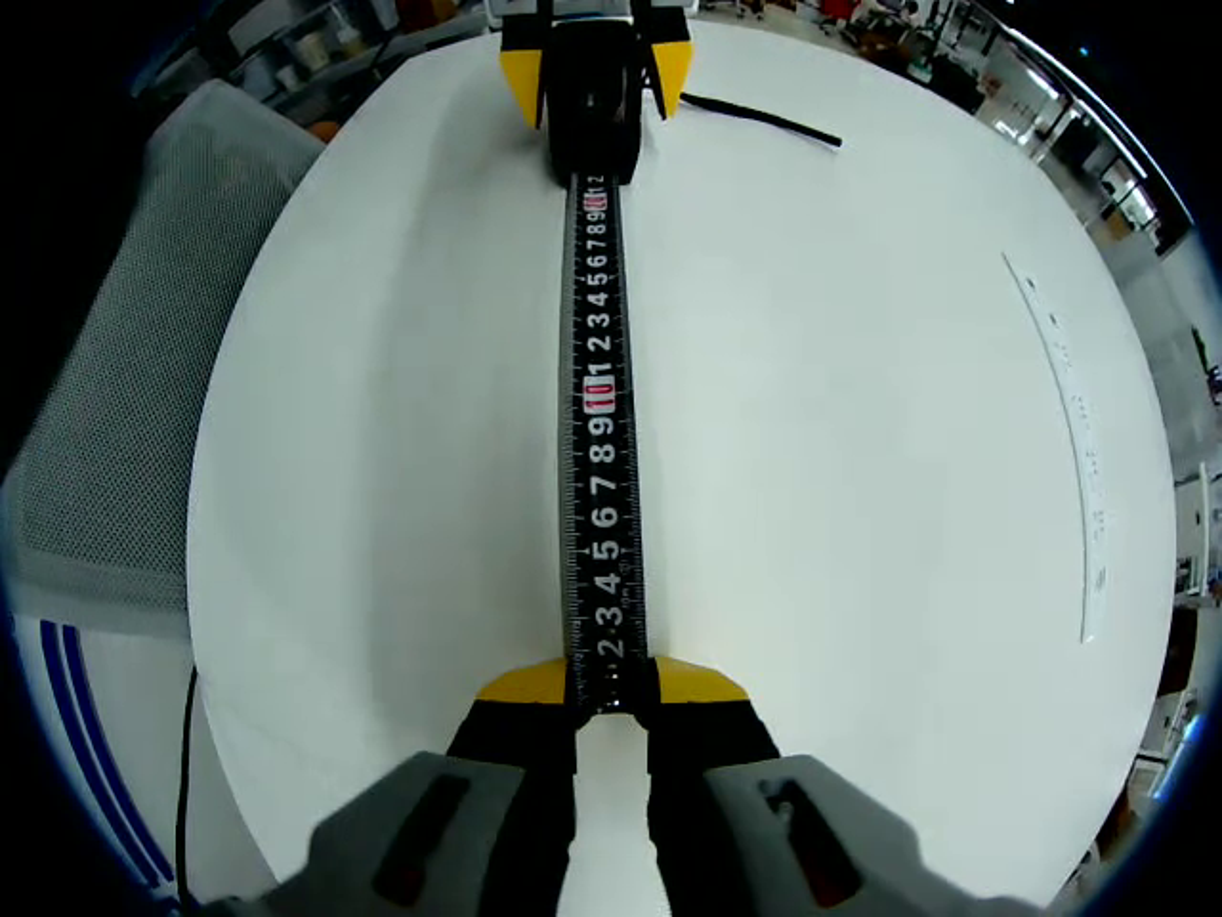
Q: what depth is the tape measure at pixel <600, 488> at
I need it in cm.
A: Estimated at 11.8 centimetres.
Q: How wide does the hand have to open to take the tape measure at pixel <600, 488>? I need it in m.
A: That'd be about 0.023 metres.
